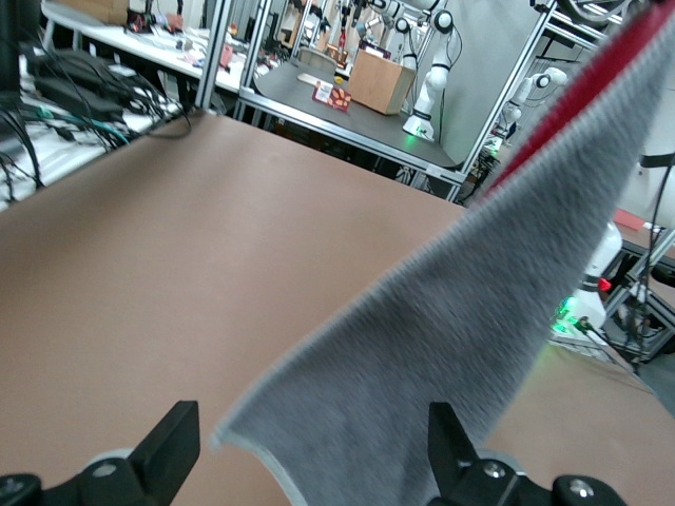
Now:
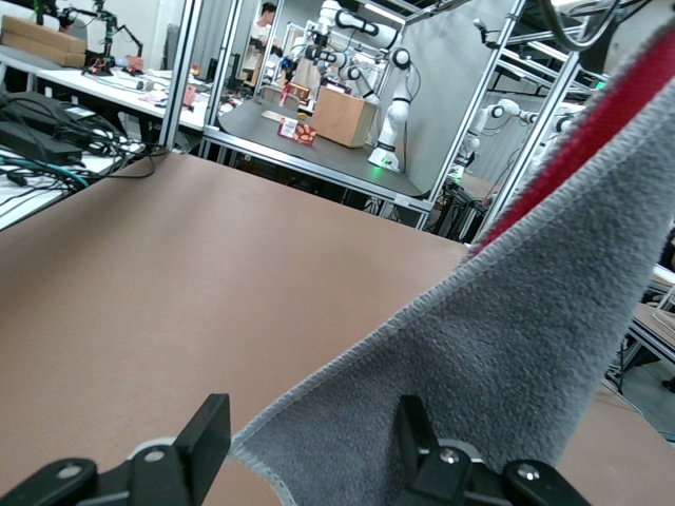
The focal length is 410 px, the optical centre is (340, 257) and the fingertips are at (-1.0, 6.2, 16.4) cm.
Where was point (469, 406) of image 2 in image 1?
[443, 356]
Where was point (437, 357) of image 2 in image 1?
[416, 316]
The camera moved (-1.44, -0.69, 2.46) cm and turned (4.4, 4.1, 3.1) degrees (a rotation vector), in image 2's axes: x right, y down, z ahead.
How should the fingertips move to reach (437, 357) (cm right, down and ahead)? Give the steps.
Same point in image 1: (416, 316)
Lens distortion: small
Corrected for the turn = (416, 316) rotated by (-4.4, -4.1, -3.1) degrees = (391, 344)
Parallax in x = 391 − 437 = -46 px
Pixels from centre = 391 − 340 = 51 px
Depth = (focal length × move right − pixels from centre × move ahead) / parallax = (410 × (-1.44) − 51 × 2.46) / (-46) = (-590.4 − 125.46) / (-46) = -715.86 / (-46) = 15.6 cm
Right of the camera = (x − centre x) × depth / focal length = (437 − 340) × 15.6 / 410 = 3.7 cm
Down from the camera = (y − centre y) × depth / focal length = (357 − 257) × 15.6 / 410 = 3.8 cm
From the fingertips = (right, down, depth) − fingertips = (3.7, 3.8, 15.6) − (-1.0, 6.2, 16.4) = (4.7, -2.4, -0.8) cm
Would the fingertips close on that exact spot? no
